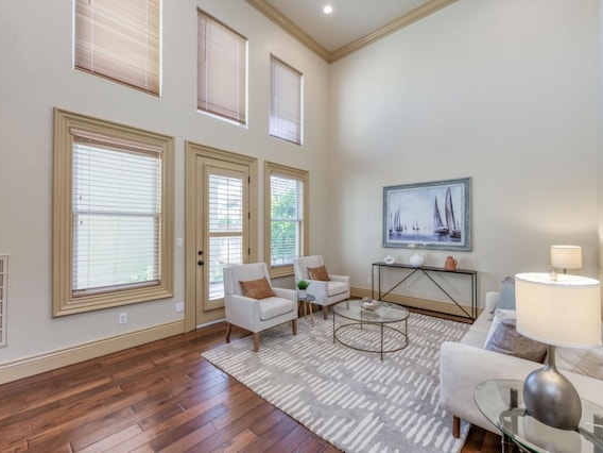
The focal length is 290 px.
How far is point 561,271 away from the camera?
360 cm

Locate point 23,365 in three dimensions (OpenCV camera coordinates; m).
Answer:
(-2.43, 1.21, 2.51)

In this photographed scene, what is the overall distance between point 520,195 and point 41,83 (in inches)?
217

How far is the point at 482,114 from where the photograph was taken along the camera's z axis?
13.7 feet

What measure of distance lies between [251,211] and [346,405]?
299 cm

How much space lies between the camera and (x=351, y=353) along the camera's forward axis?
9.94ft

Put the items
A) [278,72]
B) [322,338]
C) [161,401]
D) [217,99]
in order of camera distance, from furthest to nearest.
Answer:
[278,72]
[217,99]
[322,338]
[161,401]

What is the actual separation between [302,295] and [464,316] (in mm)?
2478

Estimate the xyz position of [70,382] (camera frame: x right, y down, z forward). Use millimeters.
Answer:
(-1984, 1337, 2468)

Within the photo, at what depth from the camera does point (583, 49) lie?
3.51 meters

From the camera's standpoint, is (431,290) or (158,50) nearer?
(158,50)

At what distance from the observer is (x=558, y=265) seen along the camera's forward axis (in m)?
3.20

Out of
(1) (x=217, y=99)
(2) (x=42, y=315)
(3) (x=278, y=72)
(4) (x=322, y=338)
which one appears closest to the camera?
(2) (x=42, y=315)

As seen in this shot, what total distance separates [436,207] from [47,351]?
5.04m

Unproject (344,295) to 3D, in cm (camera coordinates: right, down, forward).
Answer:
(66, 105, 445)

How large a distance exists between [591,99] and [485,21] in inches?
70.6

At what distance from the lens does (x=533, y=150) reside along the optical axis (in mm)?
3803

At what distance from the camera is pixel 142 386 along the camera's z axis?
2404 millimetres

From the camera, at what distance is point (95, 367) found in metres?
2.72

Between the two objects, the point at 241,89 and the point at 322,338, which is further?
the point at 241,89

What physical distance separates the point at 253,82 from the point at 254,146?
3.26 feet

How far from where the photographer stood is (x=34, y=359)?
2.57 meters

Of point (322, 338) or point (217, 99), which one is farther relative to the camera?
point (217, 99)
